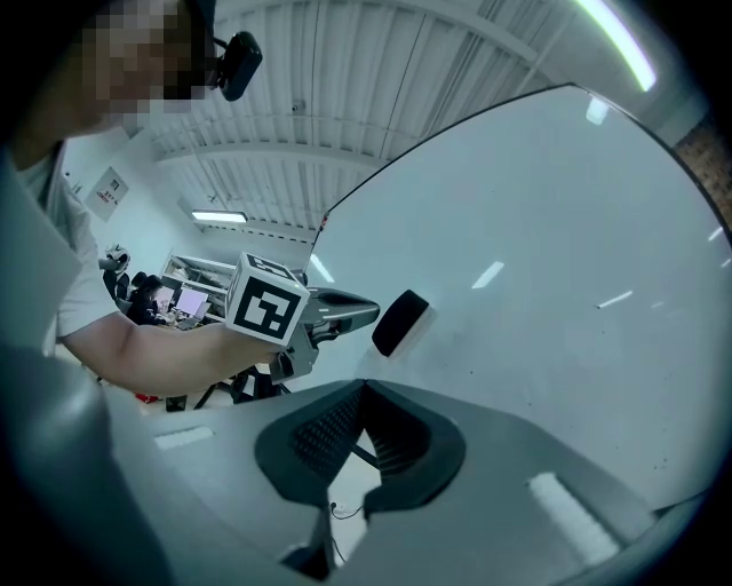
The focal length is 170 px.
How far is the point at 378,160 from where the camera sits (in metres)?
1.64

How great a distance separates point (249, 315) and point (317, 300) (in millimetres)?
90

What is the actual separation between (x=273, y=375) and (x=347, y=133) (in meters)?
2.12

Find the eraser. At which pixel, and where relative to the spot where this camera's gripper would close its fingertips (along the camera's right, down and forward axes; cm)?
(398, 321), offset (5.8, -0.4, 17.1)

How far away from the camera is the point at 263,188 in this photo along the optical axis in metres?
2.12

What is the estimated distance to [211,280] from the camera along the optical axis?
299.5cm

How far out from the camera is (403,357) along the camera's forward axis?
0.28 metres

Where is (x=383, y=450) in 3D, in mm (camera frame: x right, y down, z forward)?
(9, 90, 77)

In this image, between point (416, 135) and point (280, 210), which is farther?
point (280, 210)

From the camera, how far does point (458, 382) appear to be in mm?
204

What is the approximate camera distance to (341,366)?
1.248 feet

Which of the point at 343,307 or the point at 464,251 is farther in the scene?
the point at 464,251

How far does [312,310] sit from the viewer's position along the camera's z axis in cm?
19.5

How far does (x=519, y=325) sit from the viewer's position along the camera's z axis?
175mm

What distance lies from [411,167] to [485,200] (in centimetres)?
33.4

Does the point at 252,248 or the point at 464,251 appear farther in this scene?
the point at 252,248

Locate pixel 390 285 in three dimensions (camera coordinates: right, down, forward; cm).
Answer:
(4.9, -1.2, 36.7)

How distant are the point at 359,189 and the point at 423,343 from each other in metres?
0.72
